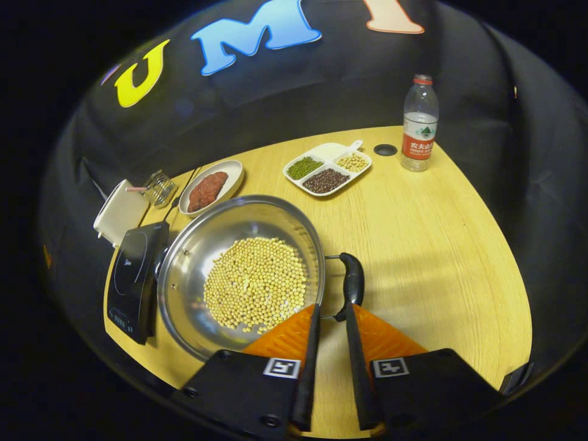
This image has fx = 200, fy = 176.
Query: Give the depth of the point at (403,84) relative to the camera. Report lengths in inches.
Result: 14.3in
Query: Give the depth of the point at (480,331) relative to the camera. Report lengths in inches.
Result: 4.6in
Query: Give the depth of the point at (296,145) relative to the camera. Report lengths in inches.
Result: 21.4in
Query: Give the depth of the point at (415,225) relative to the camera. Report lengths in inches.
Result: 10.0in
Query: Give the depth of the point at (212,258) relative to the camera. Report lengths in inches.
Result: 12.6in
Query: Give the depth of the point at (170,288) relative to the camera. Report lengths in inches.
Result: 9.9in
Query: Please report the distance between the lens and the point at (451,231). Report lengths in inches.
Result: 8.8in
